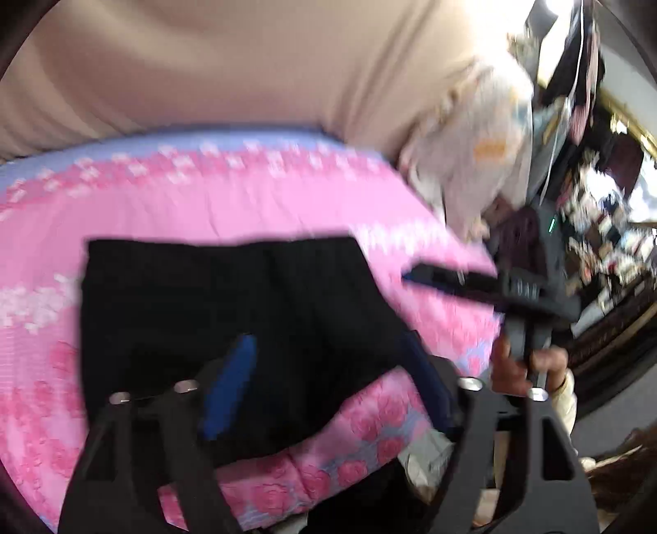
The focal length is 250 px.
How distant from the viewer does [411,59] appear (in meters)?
0.447

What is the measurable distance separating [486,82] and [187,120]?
0.776 metres

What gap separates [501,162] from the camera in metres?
0.520

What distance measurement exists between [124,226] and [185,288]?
0.146 metres

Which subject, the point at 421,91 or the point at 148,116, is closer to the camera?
the point at 148,116

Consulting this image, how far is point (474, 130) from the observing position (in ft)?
1.714

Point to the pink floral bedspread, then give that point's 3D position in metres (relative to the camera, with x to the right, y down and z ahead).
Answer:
(246, 206), at (-0.119, -0.091, 0.356)

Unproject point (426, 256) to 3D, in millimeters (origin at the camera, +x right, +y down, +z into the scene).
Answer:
(186, -19, 449)

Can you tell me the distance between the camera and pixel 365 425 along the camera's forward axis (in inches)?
7.78

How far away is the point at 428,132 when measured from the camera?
60.2 cm

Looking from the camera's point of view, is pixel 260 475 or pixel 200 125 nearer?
pixel 260 475

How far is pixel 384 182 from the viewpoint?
61.7 cm

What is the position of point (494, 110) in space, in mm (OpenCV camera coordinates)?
(454, -424, 473)

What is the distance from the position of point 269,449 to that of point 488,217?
2.886 ft

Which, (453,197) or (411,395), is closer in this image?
(411,395)

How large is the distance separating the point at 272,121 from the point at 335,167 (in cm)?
19.2

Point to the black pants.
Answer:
(214, 304)

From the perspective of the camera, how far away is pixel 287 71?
385mm

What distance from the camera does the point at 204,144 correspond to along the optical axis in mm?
440
